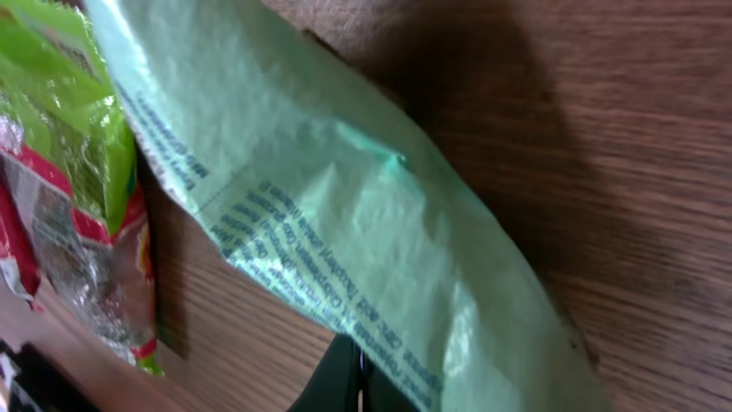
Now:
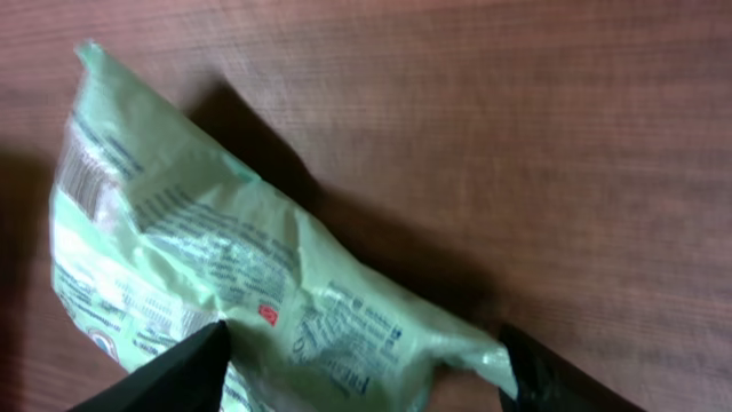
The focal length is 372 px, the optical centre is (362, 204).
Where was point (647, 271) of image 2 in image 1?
out of view
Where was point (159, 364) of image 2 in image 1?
on the gripper
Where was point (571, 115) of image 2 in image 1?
out of view
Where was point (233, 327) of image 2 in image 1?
moved
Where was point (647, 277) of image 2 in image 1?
out of view
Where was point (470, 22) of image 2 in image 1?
out of view
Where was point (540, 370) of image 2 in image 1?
on the gripper
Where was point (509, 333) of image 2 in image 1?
on the gripper
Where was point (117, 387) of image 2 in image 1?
on the gripper
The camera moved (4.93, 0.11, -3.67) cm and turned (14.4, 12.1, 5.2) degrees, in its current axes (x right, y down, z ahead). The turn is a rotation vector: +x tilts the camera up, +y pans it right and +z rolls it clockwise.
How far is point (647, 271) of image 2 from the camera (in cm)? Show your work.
Same point in image 1: out of view, so can't triangulate
Depth ≈ 8.6 cm
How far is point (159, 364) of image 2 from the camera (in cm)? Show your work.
Same point in image 1: it moves with the camera, so can't triangulate
Depth ≈ 6.9 cm
